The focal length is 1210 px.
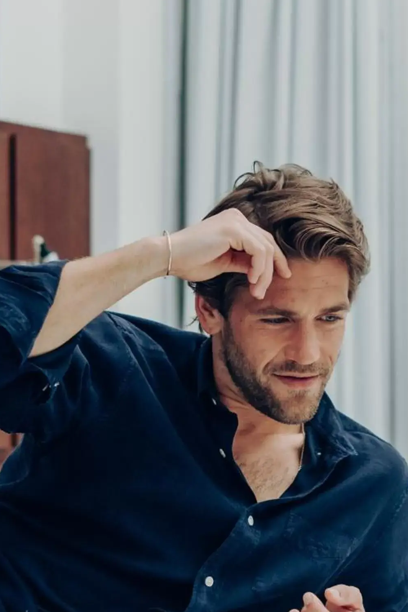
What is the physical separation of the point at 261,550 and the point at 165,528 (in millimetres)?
135

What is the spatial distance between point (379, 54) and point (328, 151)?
27cm

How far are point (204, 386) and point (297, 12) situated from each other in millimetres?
1643

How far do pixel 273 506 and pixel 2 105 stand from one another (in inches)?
71.3

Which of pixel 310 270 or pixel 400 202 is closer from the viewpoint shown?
pixel 310 270

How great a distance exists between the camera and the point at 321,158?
10.1ft

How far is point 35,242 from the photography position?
2.92 m

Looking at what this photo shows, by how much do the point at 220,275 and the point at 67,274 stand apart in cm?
30

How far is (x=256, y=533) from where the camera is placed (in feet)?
5.42

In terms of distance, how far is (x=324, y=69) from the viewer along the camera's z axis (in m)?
3.11

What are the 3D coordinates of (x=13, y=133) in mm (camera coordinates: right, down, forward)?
(-448, -405, 2889)

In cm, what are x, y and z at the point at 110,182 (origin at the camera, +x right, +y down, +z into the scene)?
(-25, -33, 327)

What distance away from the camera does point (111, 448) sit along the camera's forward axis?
1.67 metres

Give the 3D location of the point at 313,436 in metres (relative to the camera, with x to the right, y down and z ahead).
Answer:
(0.16, 0.20, 1.81)

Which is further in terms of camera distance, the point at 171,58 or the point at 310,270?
the point at 171,58

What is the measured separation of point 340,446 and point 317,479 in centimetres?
7

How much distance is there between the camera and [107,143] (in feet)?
10.8

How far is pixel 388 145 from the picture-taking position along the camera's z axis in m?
2.97

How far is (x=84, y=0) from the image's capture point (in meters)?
3.34

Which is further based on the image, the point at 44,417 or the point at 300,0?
the point at 300,0

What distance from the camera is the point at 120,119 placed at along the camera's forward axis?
3293mm
